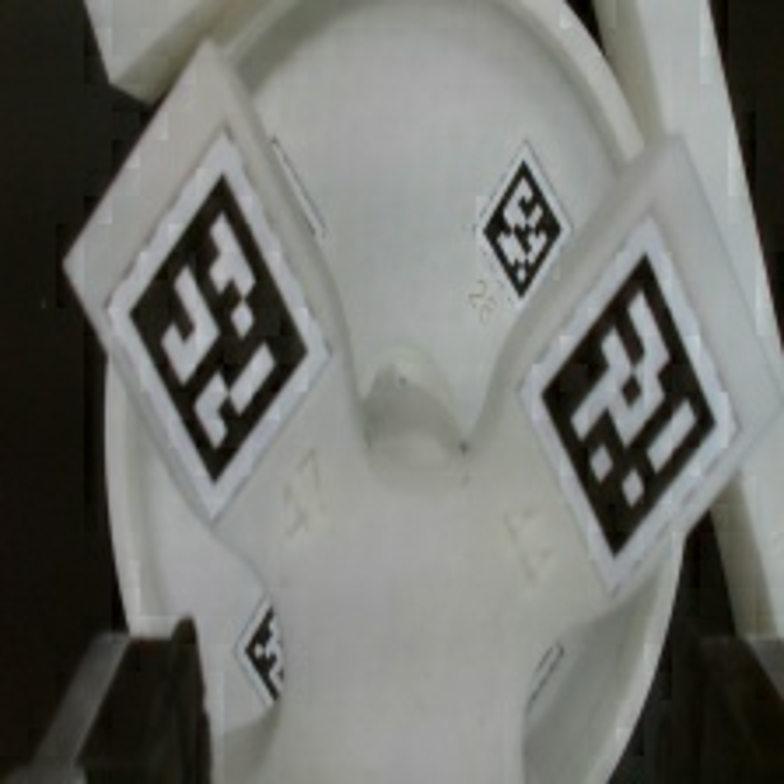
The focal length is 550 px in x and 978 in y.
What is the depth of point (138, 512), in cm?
19.8
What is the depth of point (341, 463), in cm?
8.8
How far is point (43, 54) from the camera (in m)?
0.196
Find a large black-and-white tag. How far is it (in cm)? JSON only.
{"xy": [215, 323], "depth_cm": 8.6}
